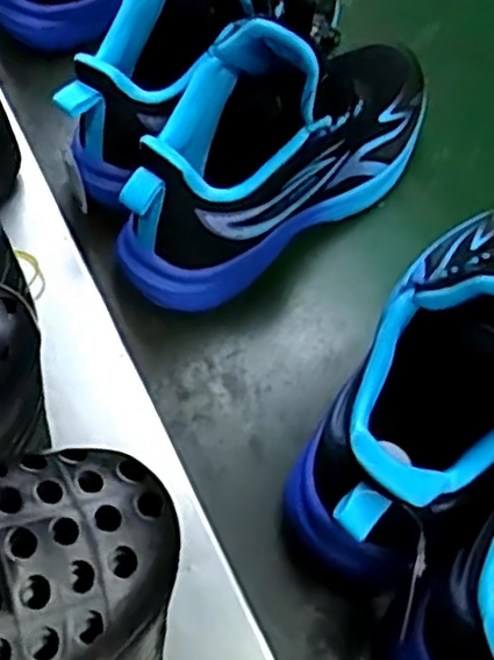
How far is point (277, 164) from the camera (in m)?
0.437
